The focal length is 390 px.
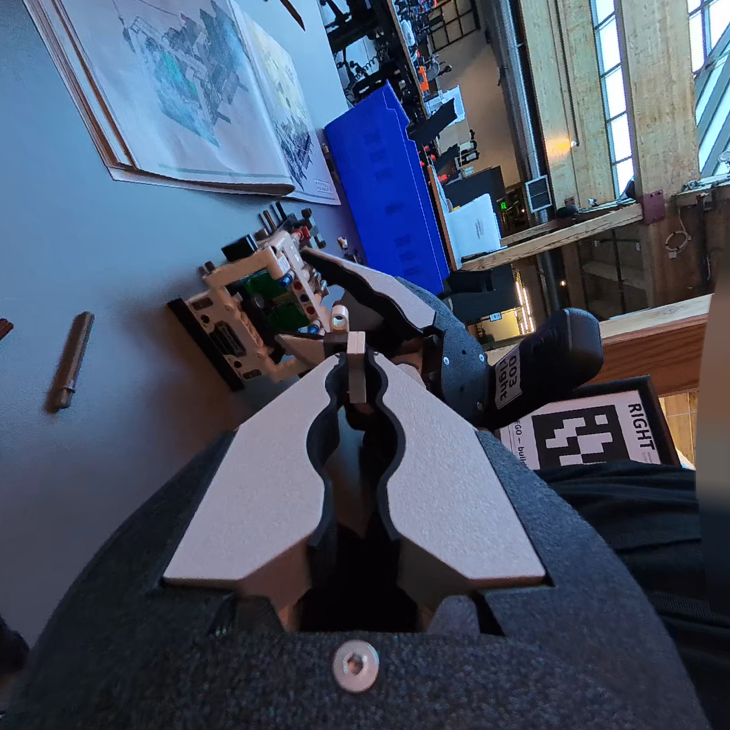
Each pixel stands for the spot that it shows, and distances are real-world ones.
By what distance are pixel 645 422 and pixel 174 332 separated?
808 millimetres

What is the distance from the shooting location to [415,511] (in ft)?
0.242

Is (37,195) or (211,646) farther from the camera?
(37,195)

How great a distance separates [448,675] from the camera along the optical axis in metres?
0.046

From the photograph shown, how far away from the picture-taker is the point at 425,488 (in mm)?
79

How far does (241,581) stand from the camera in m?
0.060

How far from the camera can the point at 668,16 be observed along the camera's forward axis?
170.55 inches

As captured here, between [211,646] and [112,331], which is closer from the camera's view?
[211,646]

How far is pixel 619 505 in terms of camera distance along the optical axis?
1.069 feet

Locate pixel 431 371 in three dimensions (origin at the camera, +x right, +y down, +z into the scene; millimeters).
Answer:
(46, 6, 269)

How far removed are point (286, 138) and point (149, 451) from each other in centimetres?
37.0

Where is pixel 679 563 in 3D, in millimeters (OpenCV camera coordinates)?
(220, 140, 261)

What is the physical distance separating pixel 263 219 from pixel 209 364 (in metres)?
0.162

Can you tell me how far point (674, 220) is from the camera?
4.813 m

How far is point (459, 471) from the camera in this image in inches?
3.27

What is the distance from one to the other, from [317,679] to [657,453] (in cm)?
82.8

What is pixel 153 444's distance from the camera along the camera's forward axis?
177 mm

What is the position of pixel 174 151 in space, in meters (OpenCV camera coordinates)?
(-0.115, -0.128, 0.244)

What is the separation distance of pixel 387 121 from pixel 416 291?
385 millimetres

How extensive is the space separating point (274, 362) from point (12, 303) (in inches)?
4.59

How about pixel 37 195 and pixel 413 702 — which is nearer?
pixel 413 702
